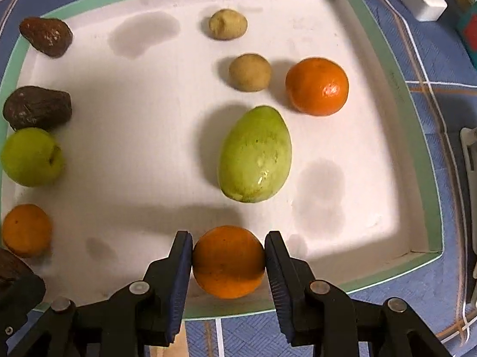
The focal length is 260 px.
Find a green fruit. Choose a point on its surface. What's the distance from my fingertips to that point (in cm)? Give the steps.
Where the fingertips would meet: pixel (228, 243), depth: about 12.9 cm
Green fruit: pixel (254, 165), depth: about 12.1 cm
Forward = object depth - fingertip depth = 12.1 - 12.9 = -0.8 cm
Right of the fingertips: about 1.2 cm
Down from the fingertips: about -3.9 cm
Distance = sqrt(forward^2 + right^2 + down^2) = sqrt((-0.8)^2 + 1.2^2 + (-3.9)^2) = 4.2 cm
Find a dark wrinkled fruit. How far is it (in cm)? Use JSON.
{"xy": [49, 36], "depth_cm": 15.4}
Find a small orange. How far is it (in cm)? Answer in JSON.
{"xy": [316, 82], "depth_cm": 13.4}
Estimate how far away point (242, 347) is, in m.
0.132
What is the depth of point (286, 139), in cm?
12.8
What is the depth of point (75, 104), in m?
0.169
